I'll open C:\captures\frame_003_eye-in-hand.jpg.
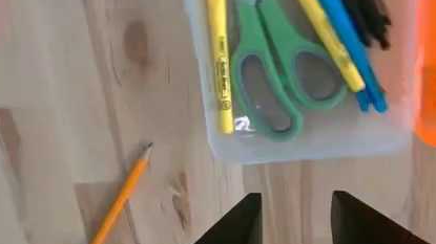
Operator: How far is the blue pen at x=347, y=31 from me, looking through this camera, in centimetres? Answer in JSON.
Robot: {"estimate_cm": 21.1}
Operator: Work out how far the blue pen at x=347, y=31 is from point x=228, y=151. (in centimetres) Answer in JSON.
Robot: {"estimate_cm": 11.3}
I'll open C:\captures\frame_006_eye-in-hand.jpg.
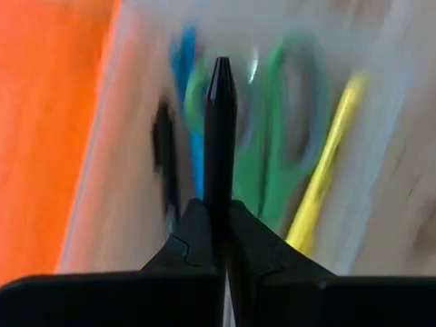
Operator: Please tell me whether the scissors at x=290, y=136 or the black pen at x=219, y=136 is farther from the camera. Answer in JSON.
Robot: {"estimate": "scissors"}
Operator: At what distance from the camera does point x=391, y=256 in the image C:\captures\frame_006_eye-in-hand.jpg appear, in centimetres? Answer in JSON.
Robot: {"estimate_cm": 18.1}
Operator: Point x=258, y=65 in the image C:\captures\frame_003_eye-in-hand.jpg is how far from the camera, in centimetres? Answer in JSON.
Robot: {"estimate_cm": 22.5}
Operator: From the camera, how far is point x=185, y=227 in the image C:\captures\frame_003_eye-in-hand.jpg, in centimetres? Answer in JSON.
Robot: {"estimate_cm": 27.5}
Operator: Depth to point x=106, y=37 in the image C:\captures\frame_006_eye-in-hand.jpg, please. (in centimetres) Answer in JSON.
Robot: {"estimate_cm": 17.1}
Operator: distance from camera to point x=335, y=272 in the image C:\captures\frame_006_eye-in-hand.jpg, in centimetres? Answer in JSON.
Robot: {"estimate_cm": 18.0}
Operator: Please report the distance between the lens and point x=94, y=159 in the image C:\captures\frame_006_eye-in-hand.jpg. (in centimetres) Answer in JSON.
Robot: {"estimate_cm": 17.7}
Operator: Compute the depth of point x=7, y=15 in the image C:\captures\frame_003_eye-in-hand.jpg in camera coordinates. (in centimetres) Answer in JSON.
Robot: {"estimate_cm": 24.9}
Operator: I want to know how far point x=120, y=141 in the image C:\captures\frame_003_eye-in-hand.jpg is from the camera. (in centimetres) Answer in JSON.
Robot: {"estimate_cm": 26.2}
